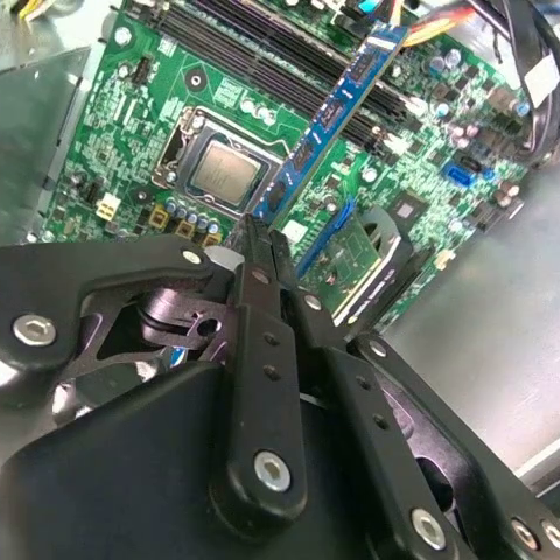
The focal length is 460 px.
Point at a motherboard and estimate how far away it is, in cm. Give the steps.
Pixel: (208, 92)
Edge pixels: (92, 88), (513, 216)
Size in pixels = √((513 - 92)² + (216 - 88)²) = 440 px
Actual size ≈ 25.2 cm
Distance from the camera = focal length · actual size / size in pixels = 460 · 25.2 / 440 = 26.3 cm
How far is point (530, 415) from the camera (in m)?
0.199
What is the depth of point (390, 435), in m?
0.084
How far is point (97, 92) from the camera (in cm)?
25.5
